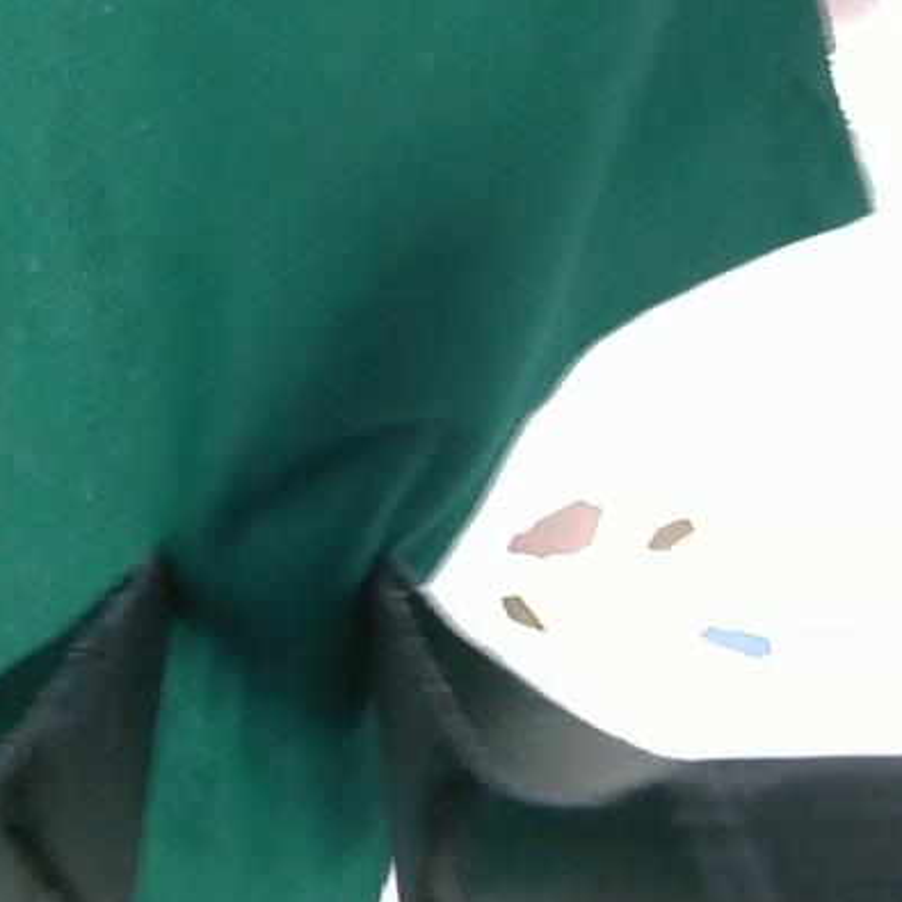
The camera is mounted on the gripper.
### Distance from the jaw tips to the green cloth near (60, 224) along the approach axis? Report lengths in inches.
1.8 inches

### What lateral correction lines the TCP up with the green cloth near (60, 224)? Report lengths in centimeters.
Left 3.6 centimeters

